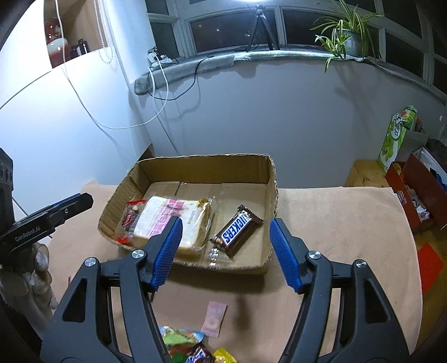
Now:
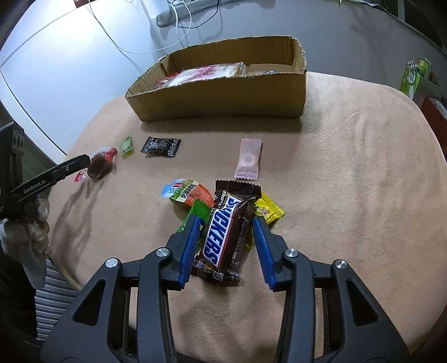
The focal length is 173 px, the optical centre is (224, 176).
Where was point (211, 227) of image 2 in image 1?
out of view
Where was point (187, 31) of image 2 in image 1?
[165, 104]
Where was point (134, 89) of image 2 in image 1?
[105, 217]
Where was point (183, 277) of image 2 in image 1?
on the gripper
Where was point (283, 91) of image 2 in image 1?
[245, 271]
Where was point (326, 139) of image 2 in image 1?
[285, 299]
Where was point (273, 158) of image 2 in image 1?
[233, 320]
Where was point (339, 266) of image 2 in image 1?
on the gripper
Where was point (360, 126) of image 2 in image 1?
hidden
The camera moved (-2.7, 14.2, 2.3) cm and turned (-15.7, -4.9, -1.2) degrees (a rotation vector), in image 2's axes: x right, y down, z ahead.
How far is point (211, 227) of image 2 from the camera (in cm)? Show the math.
Same point in image 1: out of view, so can't triangulate
Depth ~ 11.6 cm
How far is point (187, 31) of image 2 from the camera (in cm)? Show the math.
Same point in image 1: (165, 104)
Lens distortion: too large to triangulate
Depth ~ 51.8 cm
